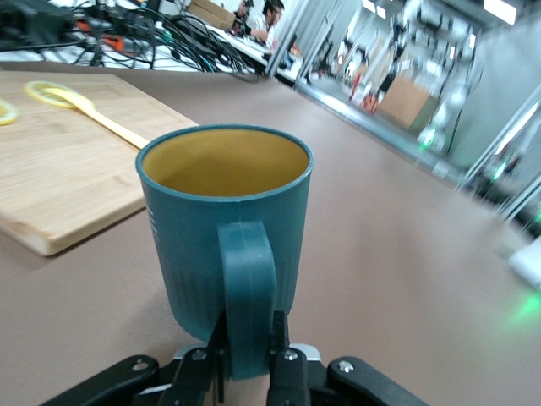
<question>Measure how far the handle at (247, 288) and the cup at (211, 220) are from each other. In centimetres, please.</question>
<answer>2.7</answer>
<question>Check whether the width of the handle is under 0.7 cm.</question>
<answer>Nope</answer>
<question>Quick one: the board or the cup, which is farther out from the camera?</question>
<answer>board</answer>
